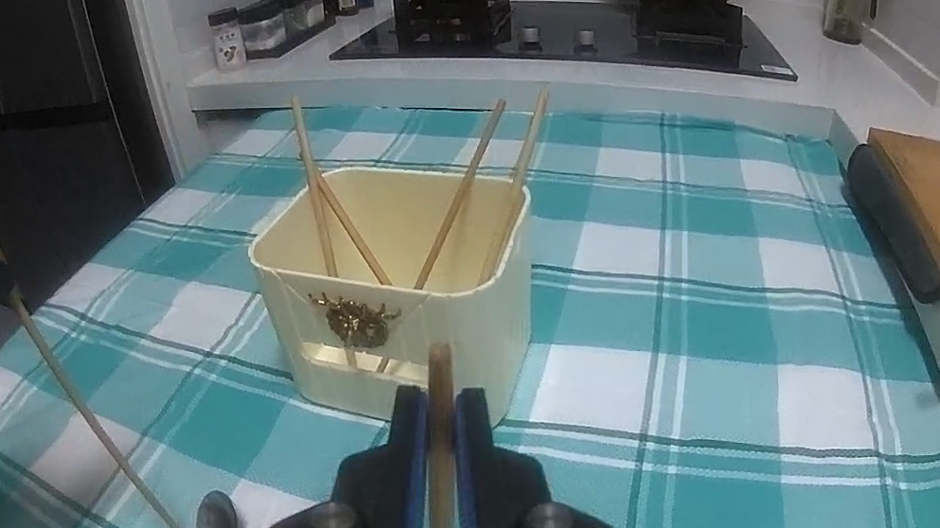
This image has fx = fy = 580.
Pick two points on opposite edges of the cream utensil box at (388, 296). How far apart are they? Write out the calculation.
True size ≈ 17.7 cm
Edges: (385, 418), (393, 171)
Size in the image = √((393 − 385)² + (418 − 171)²) = 247 px
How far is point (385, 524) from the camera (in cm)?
7.7
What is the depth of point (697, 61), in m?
0.777
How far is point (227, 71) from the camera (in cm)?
96.4
